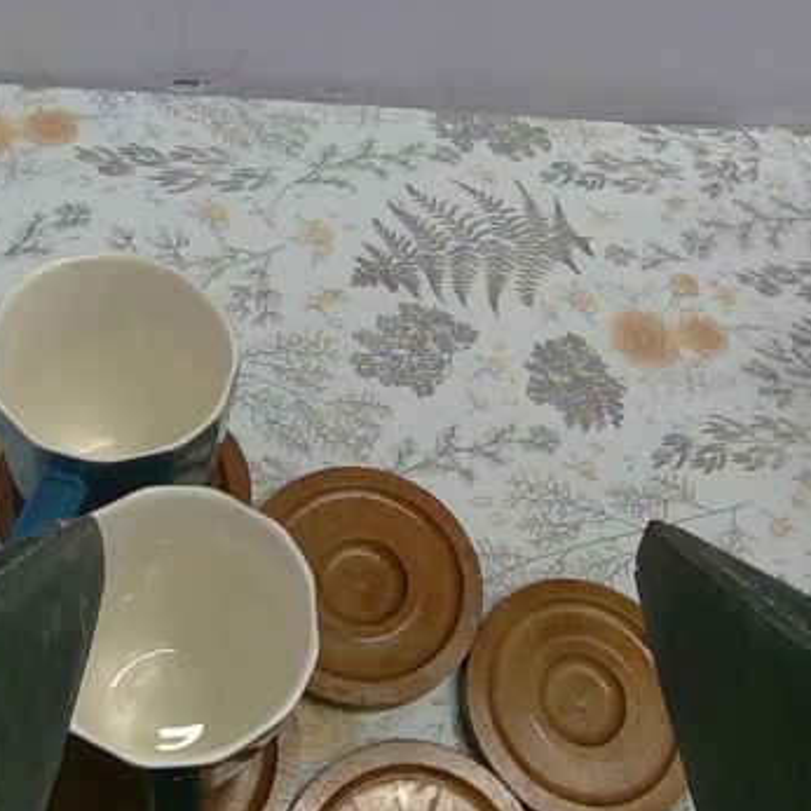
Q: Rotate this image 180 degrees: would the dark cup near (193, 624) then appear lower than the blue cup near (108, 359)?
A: No.
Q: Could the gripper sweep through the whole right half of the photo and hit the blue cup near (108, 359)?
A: No.
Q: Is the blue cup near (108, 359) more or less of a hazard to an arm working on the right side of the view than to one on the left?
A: Less.
